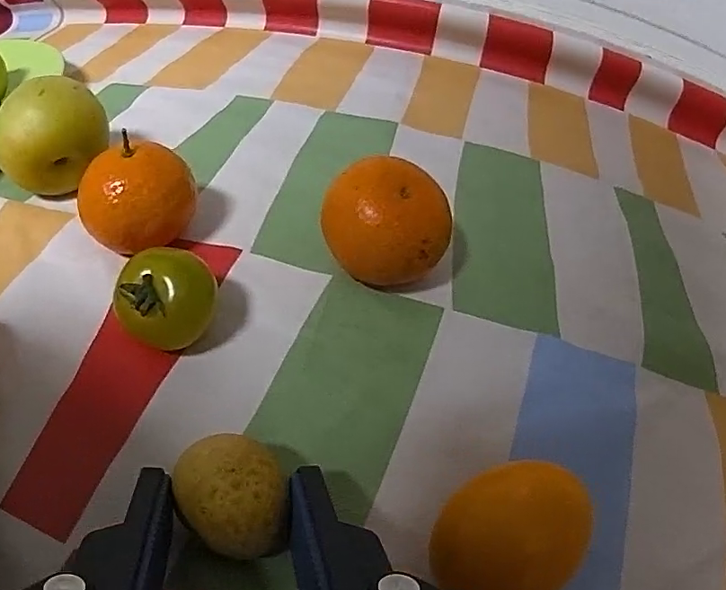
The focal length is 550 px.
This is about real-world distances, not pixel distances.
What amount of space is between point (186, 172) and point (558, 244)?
5.63 inches

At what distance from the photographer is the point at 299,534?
0.099m

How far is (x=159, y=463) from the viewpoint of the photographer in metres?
0.126

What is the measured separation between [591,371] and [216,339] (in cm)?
11.9

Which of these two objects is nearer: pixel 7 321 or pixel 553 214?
pixel 7 321

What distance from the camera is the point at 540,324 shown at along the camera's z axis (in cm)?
17.9

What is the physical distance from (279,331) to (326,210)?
41 mm

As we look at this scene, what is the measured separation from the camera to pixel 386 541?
121 mm

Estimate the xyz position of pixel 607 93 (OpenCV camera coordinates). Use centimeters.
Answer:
(16.7, -13.1, 32.4)

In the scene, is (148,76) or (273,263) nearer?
(273,263)

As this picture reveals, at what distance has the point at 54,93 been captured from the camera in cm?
17.5

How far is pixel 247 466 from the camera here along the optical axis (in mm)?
107

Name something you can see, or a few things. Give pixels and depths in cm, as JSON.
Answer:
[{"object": "small yellow speckled fruit", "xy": [229, 493], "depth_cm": 10.3}]

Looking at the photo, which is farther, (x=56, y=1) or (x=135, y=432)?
(x=56, y=1)

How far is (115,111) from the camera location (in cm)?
25.2

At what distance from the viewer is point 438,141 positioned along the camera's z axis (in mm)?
257

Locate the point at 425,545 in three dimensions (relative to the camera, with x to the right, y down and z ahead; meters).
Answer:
(0.017, 0.058, 0.122)

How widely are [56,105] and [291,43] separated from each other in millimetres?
197
